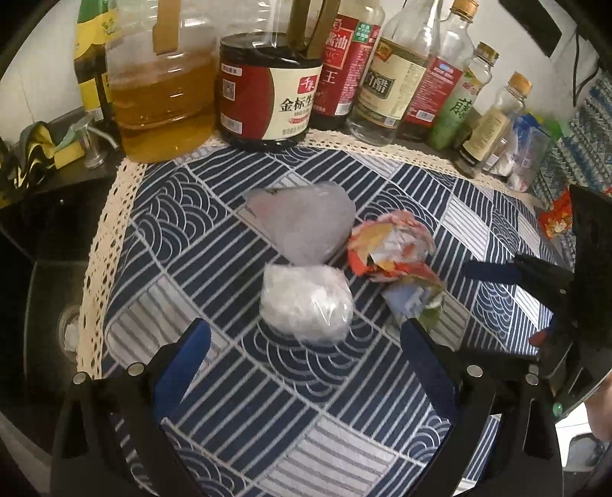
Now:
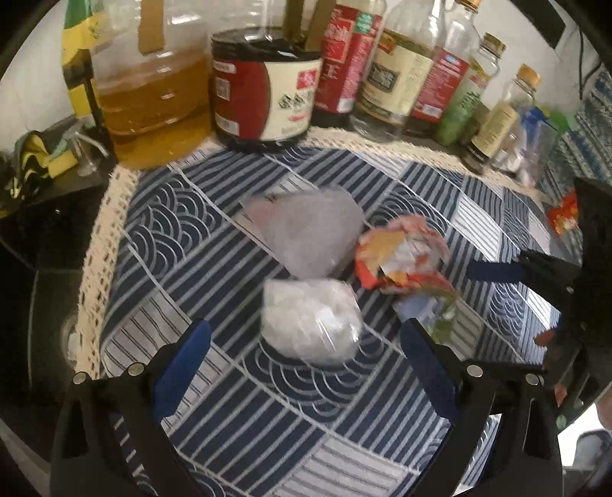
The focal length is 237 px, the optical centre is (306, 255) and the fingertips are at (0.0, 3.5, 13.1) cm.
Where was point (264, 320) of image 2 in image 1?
[263, 300]
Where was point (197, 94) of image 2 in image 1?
[203, 94]
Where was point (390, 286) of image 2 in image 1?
[379, 274]
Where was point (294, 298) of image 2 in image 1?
[291, 279]
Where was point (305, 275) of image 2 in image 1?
[301, 262]
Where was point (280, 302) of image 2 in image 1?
[278, 283]
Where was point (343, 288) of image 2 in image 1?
[336, 273]
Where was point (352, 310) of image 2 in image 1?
[344, 292]
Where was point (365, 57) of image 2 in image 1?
[363, 65]
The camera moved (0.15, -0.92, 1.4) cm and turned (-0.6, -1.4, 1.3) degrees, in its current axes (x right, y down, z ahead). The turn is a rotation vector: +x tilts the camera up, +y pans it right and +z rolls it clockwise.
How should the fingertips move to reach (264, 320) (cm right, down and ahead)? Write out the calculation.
In image 1: (263, 300)
Lens distortion: small
With the camera's turn undone = (263, 300) rotated by (0.6, 1.4, -1.3) degrees = (270, 298)
Shift in y = 298 − 320 = -22 px
Pixels from centre = 298 − 255 = 43 px
Depth = (focal length × move down − pixels from centre × move ahead) ÷ shift = (237 × (-0.92) − 43 × 1.4) ÷ (-22) = (-218.04 − 60.2) ÷ (-22) = -278.24 ÷ (-22) = 12.6 cm
Right of the camera ≈ -2.4 cm
Down from the camera ≈ 3.6 cm
From the fingertips = (right, down, depth) − fingertips = (-2.4, 3.6, 12.6) − (0.0, 3.5, 13.1) = (-2.4, 0.1, -0.5) cm
Between the fingers? maybe
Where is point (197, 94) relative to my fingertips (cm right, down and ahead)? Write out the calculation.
In image 1: (203, 94)
Lens distortion: too large to triangulate
Depth by eye ≈ 16.2 cm
Right of the camera ≈ -10.0 cm
Down from the camera ≈ -14.7 cm
From the fingertips = (right, down, depth) − fingertips = (-10.0, -14.7, 16.2) − (0.0, 3.5, 13.1) = (-10.0, -18.2, 3.1) cm
Between the fingers? no
